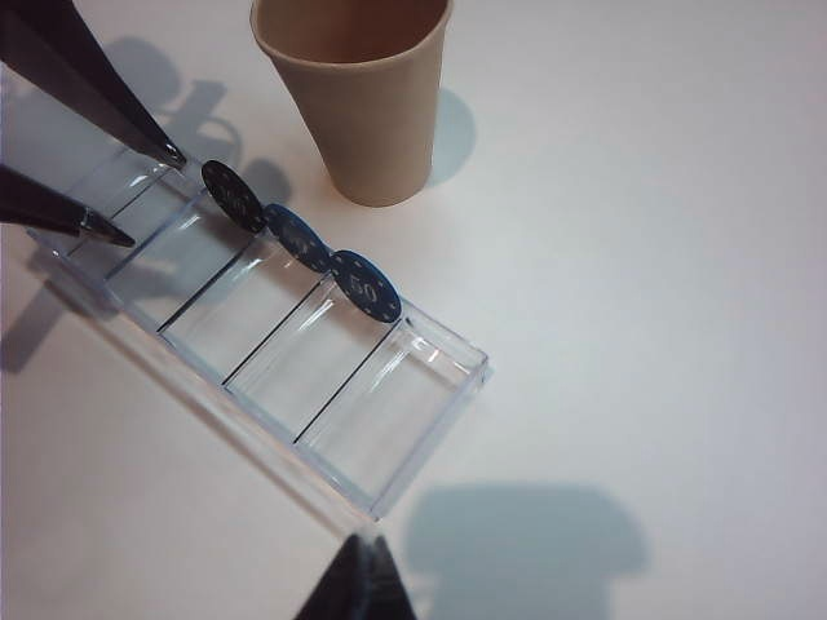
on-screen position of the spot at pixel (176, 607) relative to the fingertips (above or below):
below
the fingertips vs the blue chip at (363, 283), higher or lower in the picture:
lower
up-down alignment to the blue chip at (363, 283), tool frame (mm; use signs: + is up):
-37
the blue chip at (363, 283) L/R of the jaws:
left
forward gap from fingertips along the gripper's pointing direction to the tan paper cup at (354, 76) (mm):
159
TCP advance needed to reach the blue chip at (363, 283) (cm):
15.1
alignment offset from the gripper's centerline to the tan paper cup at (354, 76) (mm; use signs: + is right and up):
-18, 42
